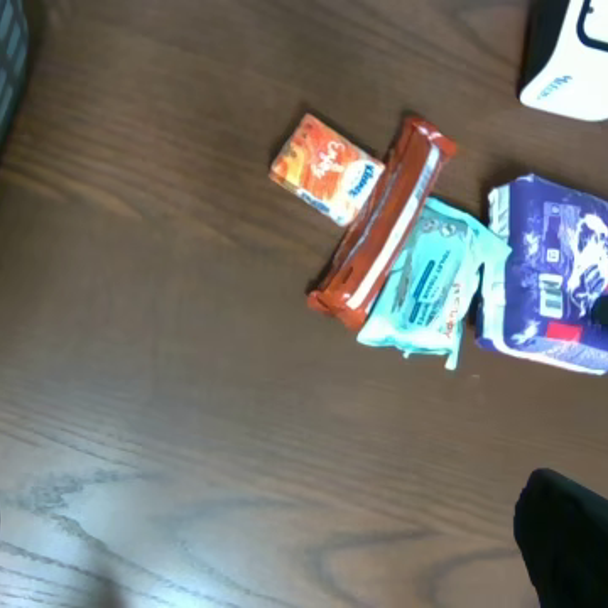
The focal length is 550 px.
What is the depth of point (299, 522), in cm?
42.3
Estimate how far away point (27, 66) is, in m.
0.42
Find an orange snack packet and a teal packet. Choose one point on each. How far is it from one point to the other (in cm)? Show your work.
Orange snack packet: at (345, 294), depth ≈ 41.4 cm
Teal packet: at (428, 293), depth ≈ 41.2 cm
Difference across the image ≈ 6.2 cm
Depth difference = 41.4 - 41.2 = 0.2 cm
Distance = √(difference across the image² + depth difference²) = √(6.2² + 0.2²) = 6.2 cm
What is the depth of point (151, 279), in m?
0.42
